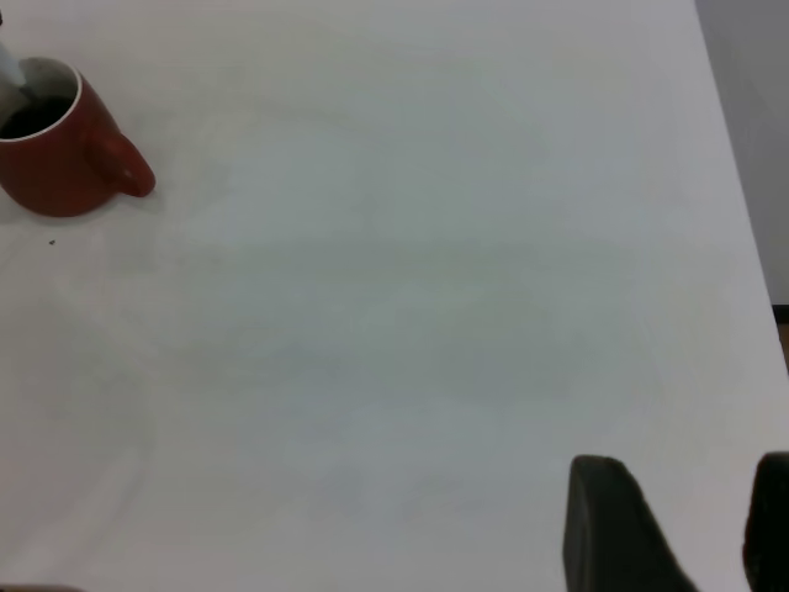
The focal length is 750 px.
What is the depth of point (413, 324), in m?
0.531
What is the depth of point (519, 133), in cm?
61.7
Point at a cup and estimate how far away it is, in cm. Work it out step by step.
Location: (56, 153)
Edges: (77, 70), (77, 215)
Apparent size = 215 - 70 = 145 px
True size ≈ 11.0 cm
Depth = focal length * true size / apparent size = 750 * 11.0 / 145 = 56.9 cm
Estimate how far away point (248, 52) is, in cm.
66.7
